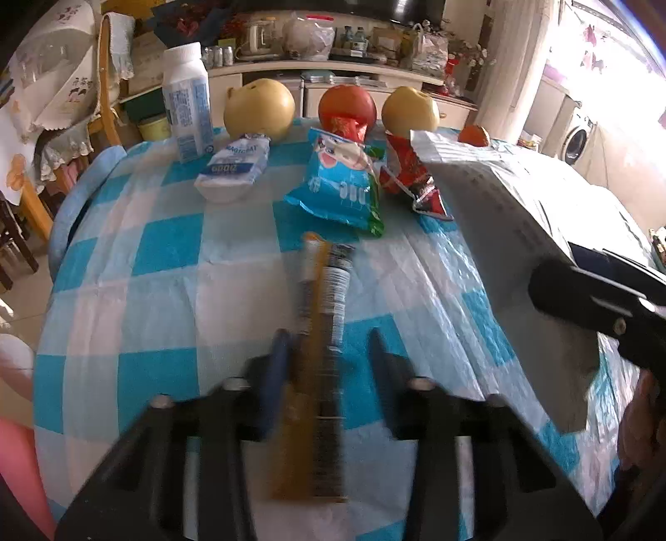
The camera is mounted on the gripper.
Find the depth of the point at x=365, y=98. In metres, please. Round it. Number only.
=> 0.25
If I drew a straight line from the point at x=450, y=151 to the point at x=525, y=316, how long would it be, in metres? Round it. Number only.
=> 0.07
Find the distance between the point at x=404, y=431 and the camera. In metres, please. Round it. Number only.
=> 0.06
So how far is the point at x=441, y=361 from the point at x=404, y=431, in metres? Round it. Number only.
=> 0.08
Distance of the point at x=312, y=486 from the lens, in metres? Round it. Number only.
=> 0.07
